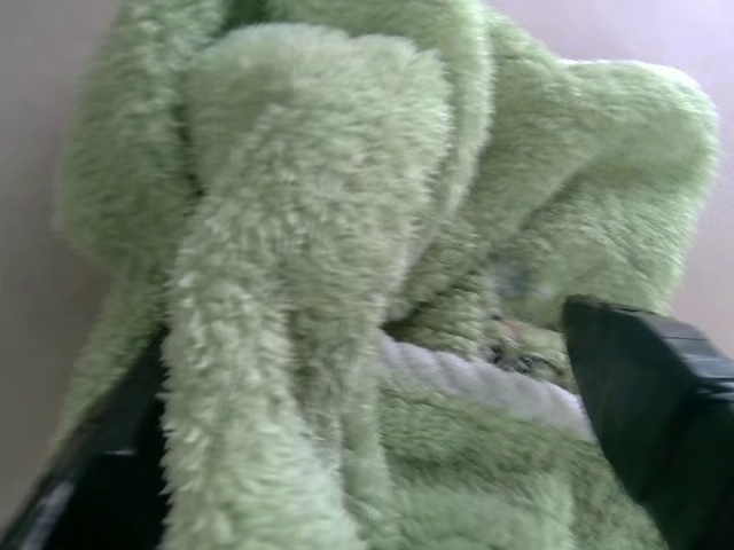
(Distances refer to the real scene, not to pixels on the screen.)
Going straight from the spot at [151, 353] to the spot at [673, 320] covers 8 centimetres.
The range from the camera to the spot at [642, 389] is 7 centimetres.
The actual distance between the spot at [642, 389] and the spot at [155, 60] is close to 9 centimetres.
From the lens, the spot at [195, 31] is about 7 centimetres away.
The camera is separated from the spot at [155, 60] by 7 centimetres.
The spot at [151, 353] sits 6 centimetres from the camera.
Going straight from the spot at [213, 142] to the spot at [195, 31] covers 2 centimetres.
